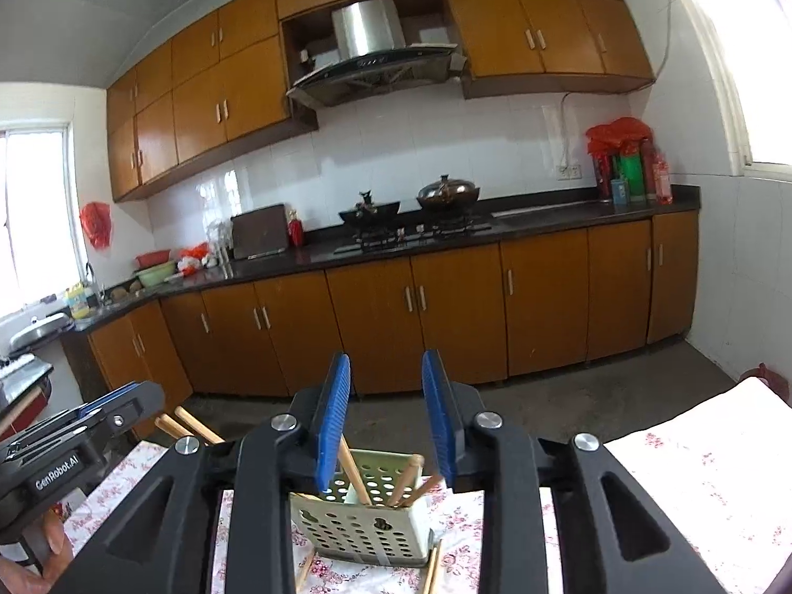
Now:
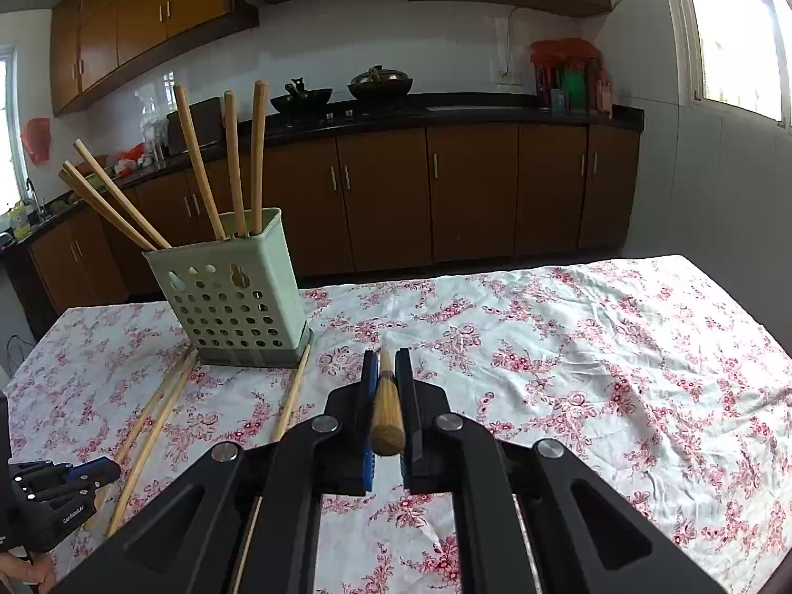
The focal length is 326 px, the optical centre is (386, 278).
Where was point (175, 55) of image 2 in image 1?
[235, 155]
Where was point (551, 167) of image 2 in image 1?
[620, 268]
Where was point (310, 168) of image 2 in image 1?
[384, 289]
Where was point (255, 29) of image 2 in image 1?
[315, 133]
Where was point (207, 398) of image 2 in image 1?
[335, 593]
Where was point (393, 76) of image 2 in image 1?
[461, 187]
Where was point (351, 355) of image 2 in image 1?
[472, 554]
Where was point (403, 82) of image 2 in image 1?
[471, 193]
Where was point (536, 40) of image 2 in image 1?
[590, 126]
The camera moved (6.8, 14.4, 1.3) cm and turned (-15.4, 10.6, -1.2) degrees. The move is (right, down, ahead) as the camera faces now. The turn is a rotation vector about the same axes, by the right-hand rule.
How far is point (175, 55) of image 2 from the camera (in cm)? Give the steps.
Same point in image 1: (235, 155)
Lens distortion: too large to triangulate
Estimated depth: about 136.0 cm
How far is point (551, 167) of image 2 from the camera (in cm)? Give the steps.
Same point in image 1: (620, 268)
Lens distortion: too large to triangulate
Estimated depth: about 131.7 cm
